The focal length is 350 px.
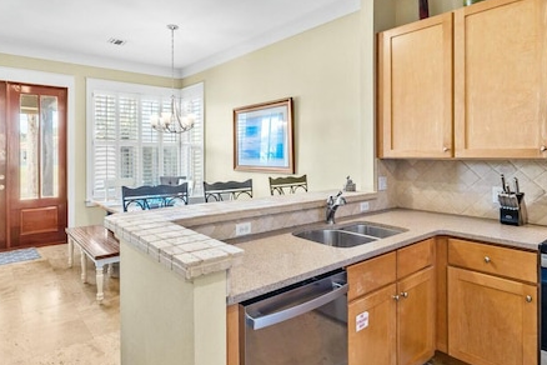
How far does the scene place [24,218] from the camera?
15.6 ft

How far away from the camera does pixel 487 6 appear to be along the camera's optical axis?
232cm

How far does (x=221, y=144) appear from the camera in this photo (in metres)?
5.39

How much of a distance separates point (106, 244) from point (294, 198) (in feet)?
6.90

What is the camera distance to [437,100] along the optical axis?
8.53ft

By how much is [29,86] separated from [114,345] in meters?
4.03

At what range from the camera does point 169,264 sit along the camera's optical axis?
1.19 meters

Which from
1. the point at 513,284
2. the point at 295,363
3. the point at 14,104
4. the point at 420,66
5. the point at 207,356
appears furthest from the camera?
the point at 14,104

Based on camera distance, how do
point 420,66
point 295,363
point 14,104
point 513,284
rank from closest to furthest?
1. point 295,363
2. point 513,284
3. point 420,66
4. point 14,104

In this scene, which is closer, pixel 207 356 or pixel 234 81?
pixel 207 356

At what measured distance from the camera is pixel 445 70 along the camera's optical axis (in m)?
2.53

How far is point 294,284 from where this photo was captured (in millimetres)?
1486

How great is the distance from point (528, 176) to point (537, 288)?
868 millimetres

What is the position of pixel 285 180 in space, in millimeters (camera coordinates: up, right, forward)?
(32, 114, 3847)

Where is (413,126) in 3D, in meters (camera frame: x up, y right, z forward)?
(0.43, 1.06, 2.74)

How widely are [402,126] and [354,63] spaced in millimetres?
1076

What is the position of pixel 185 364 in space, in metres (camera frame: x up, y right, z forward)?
(-0.62, -0.31, 1.21)

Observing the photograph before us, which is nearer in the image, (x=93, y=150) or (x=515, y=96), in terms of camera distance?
(x=515, y=96)

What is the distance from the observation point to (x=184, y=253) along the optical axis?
1.19 metres

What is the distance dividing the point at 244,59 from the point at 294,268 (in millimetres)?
3956

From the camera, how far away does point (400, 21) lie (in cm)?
310

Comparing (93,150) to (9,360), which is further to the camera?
(93,150)

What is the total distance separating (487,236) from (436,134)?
0.81m
